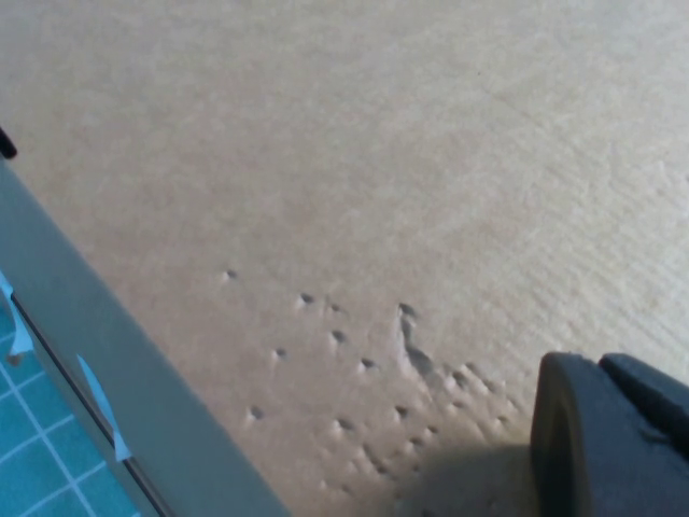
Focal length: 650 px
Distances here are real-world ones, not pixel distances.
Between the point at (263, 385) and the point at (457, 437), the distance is 3.7 cm.
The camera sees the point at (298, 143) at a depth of 16.0 cm.
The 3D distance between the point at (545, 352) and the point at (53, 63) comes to 14.1 cm.
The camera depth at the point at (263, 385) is 12.2 cm.
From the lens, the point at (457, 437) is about 11.8 cm away.
